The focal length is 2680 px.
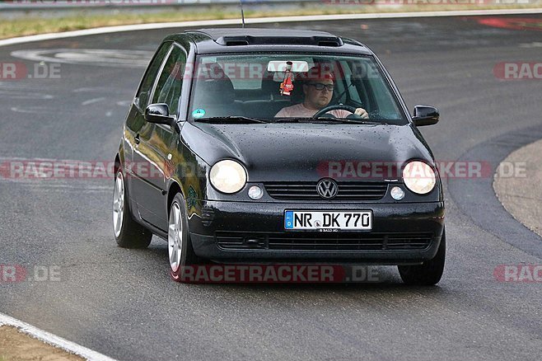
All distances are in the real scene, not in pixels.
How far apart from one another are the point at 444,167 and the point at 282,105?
12.7m

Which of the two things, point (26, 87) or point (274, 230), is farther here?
point (26, 87)

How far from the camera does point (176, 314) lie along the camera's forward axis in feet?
52.1

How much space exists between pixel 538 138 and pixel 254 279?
706 inches

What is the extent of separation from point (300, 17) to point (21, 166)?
3057cm

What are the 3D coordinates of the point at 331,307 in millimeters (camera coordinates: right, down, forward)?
(369, 777, 16340)

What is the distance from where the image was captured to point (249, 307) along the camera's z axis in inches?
643

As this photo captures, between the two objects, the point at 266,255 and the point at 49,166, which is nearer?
the point at 266,255

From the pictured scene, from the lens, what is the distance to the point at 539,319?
52.8ft

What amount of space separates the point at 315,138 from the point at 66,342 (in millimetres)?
3644

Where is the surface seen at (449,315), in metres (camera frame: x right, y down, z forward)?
(1.07, 0.81, 16.12)

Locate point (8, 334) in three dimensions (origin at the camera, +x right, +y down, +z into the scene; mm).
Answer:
(-1439, 843, 14695)

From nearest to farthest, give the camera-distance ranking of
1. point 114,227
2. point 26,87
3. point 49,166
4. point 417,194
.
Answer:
point 417,194 → point 114,227 → point 49,166 → point 26,87

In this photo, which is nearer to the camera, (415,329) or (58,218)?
(415,329)

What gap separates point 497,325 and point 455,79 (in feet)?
99.8

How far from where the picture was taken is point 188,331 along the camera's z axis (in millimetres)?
14974

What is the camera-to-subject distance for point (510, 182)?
2903cm

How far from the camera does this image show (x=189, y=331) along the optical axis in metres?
15.0

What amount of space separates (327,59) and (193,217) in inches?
108

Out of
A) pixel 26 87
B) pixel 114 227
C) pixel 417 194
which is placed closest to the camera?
pixel 417 194

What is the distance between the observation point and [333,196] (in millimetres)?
16687

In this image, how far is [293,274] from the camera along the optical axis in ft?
59.6

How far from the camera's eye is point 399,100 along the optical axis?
19.3m
